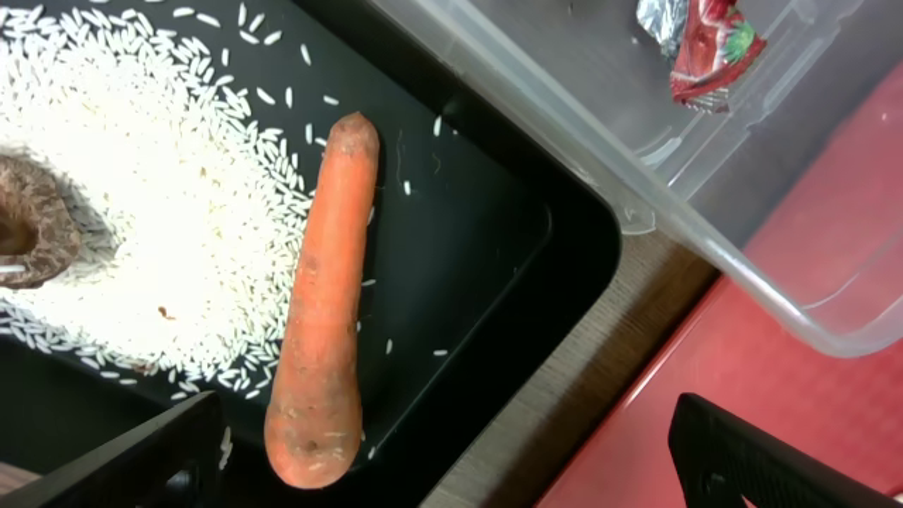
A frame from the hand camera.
[request] What left-right shift would put the TCP in line with the carrot?
A: left 0.05 m B: right 0.05 m
[reply] A
[request] What left-right shift would put the TCP in line with the red wrapper?
A: right 0.09 m B: left 0.09 m
[reply] A
[request] What left-right shift would put the TCP in line with the black tray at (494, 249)? Roughly is fine.
[reply] right 0.02 m
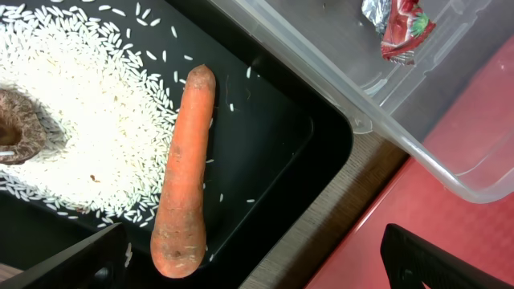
[request] What left-right shift would put the TCP in line with the red wrapper?
A: left 0.09 m B: right 0.09 m
[reply] B
[request] What left-right shift would put the TCP in line with the carrot?
A: right 0.05 m B: left 0.05 m
[reply] B
[request] What left-right shift would put the TCP in line with the black tray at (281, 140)? Roughly is fine.
[reply] right 0.02 m
